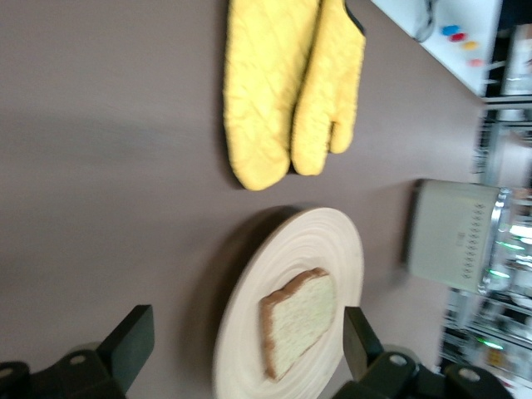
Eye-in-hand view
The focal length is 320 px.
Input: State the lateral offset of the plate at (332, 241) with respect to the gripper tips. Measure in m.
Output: Right: 0.10 m
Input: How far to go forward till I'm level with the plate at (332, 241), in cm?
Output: 28 cm
